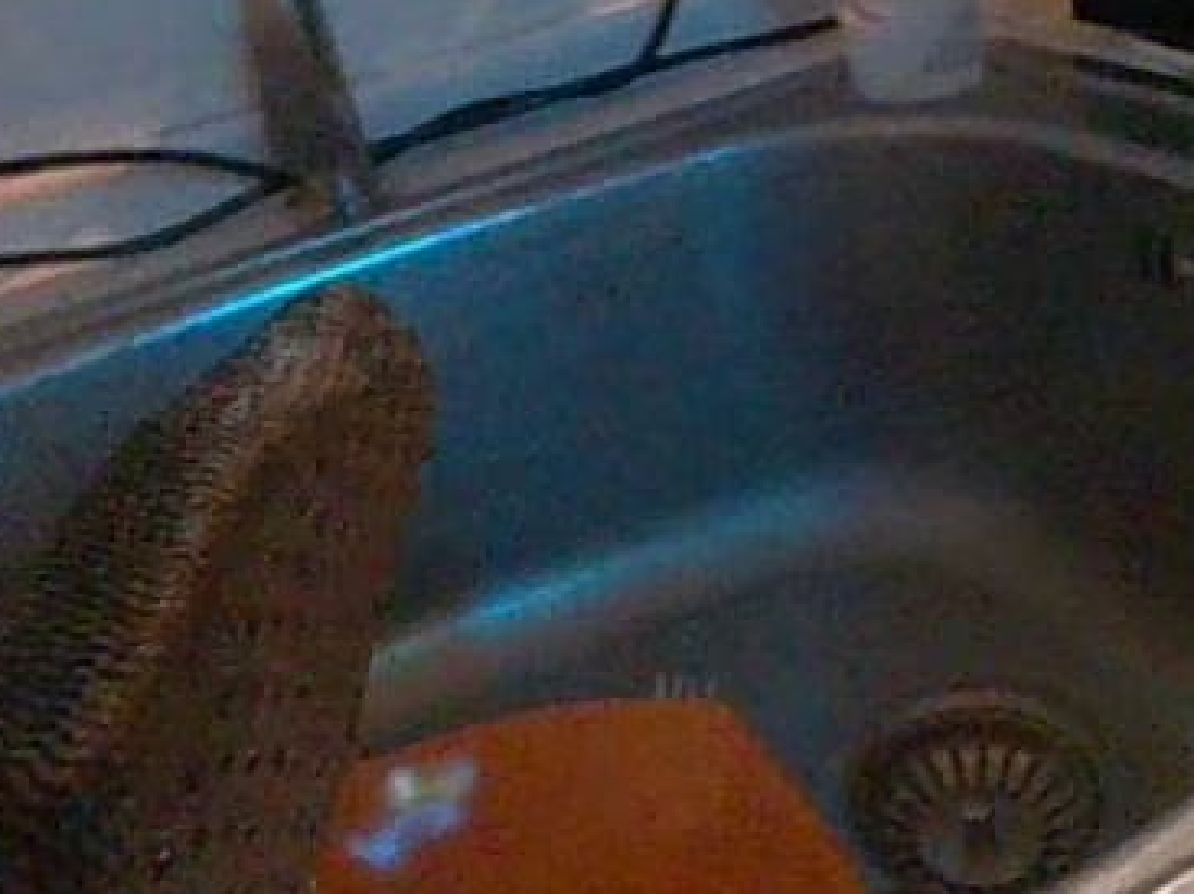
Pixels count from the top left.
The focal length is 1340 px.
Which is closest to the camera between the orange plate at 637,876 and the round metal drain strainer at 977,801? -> the orange plate
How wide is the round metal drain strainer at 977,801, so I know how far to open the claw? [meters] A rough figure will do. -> 0.08 m
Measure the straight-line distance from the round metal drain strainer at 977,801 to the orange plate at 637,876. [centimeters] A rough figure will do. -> 14 cm
